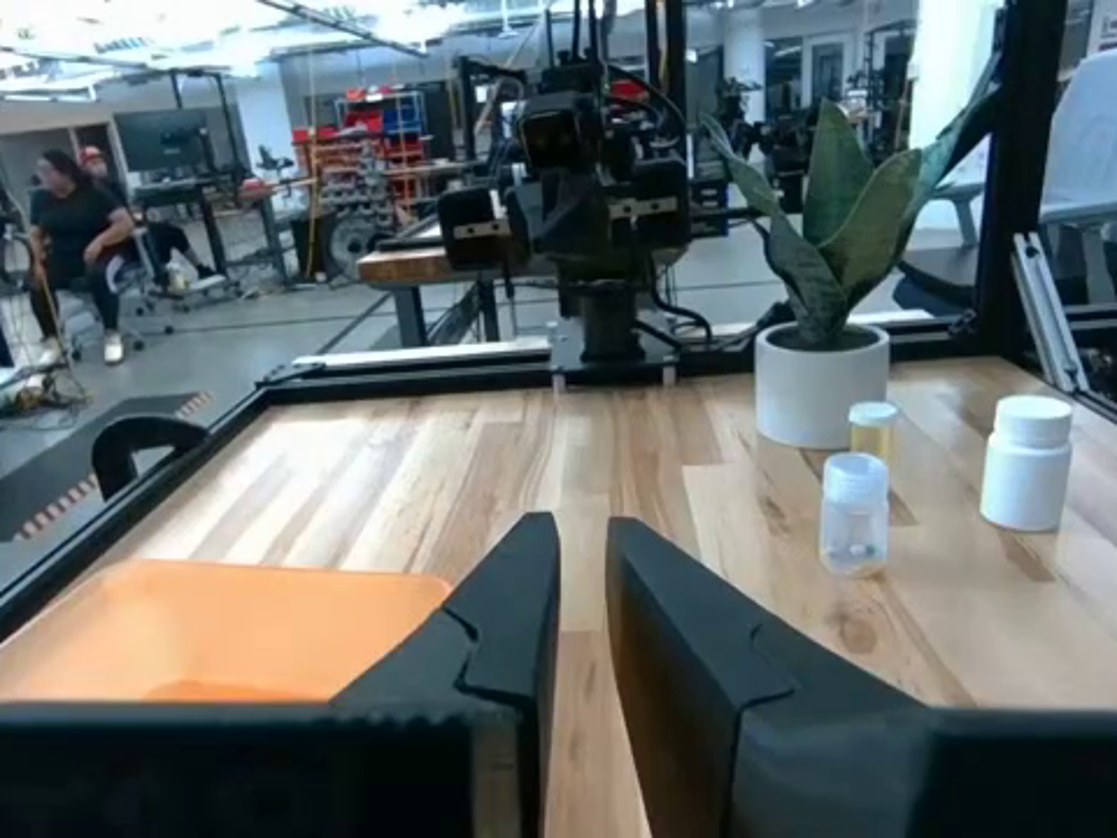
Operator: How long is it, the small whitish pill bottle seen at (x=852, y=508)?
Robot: 2.7 inches
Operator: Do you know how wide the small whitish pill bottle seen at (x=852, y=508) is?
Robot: 1.3 inches
